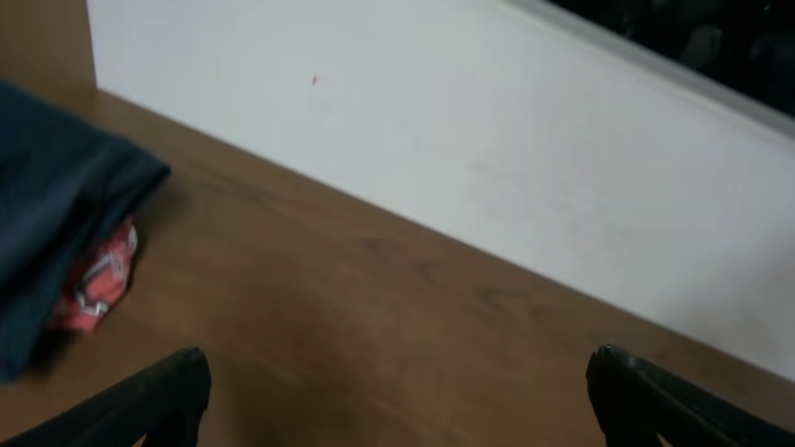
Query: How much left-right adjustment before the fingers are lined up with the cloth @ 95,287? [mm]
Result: Left by 304 millimeters
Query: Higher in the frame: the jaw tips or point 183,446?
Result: The jaw tips
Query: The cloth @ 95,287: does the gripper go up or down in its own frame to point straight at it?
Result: Down
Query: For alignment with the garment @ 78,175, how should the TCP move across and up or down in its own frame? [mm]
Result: Left by 280 millimeters, down by 43 millimeters
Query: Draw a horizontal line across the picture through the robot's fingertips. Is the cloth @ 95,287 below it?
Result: No
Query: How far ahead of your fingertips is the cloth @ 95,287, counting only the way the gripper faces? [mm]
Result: Approximately 258 millimeters
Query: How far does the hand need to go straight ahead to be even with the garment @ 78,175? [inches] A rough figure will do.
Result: Approximately 10 inches
